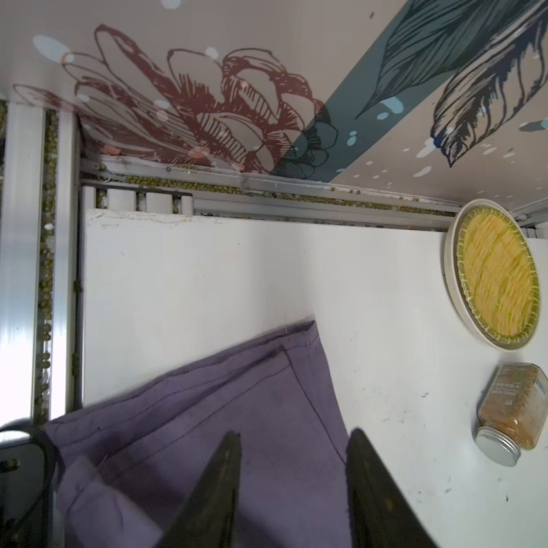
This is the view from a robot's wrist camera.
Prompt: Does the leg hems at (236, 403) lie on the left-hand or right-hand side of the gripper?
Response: left

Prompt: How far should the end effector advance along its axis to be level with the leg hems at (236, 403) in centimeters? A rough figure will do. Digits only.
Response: 12

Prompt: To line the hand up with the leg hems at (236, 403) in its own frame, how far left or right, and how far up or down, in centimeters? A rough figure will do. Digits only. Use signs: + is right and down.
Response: (-5, 12)

